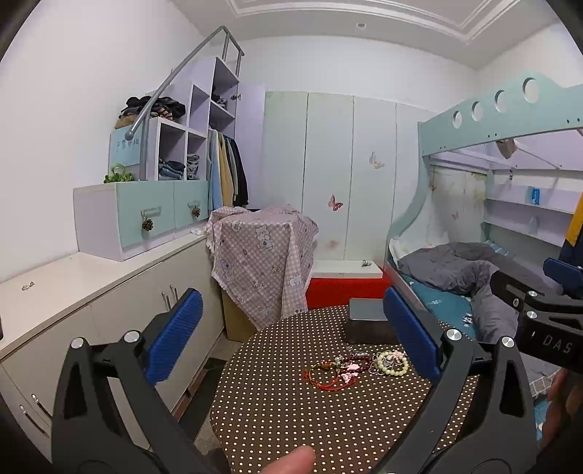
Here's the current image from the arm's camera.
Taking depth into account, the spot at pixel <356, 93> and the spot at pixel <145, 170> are 1.74 m apart.
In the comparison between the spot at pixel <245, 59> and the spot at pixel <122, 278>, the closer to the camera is the spot at pixel <122, 278>.
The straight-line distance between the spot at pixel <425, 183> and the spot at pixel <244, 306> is 1.76 m.
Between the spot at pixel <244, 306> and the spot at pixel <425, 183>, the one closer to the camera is the spot at pixel <244, 306>.
